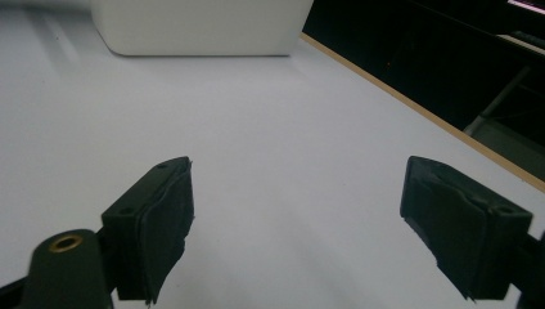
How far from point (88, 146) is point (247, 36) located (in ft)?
0.819

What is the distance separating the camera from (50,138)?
0.634 feet

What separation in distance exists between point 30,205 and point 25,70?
0.507 feet

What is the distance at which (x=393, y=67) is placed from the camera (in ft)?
4.971

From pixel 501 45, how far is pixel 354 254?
1087 mm

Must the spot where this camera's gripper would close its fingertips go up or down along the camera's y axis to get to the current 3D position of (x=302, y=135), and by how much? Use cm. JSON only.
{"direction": "up", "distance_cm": 2.5}

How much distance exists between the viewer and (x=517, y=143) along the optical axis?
139.8 cm

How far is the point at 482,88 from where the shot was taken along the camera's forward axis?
1.666 meters

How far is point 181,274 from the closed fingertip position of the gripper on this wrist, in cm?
8.8

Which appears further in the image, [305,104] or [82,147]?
[305,104]

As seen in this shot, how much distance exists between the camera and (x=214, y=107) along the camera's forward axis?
27.8 centimetres

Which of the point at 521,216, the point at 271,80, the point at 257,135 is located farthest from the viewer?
the point at 271,80

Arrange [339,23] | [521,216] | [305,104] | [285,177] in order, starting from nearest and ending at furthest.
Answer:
1. [521,216]
2. [285,177]
3. [305,104]
4. [339,23]

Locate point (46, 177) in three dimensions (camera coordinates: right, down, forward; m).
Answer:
(-0.138, 0.014, 0.170)

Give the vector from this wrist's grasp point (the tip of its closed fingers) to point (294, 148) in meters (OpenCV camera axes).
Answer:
(0.013, -0.012, 0.150)

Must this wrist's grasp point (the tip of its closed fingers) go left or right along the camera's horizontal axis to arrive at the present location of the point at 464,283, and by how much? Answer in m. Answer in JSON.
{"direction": "right", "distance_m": 0.042}

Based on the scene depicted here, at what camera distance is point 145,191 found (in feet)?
0.234

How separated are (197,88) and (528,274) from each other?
0.289 m

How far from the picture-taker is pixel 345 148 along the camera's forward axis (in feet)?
0.936

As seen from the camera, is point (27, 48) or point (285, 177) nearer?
point (285, 177)

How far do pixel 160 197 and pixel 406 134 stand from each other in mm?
346

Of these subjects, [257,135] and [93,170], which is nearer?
[93,170]

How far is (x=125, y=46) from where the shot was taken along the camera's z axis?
0.296 m

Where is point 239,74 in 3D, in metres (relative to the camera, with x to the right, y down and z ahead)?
(-0.040, -0.101, 0.351)

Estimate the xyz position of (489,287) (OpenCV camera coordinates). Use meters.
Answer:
(0.055, 0.034, 0.070)

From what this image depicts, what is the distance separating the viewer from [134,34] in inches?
11.47
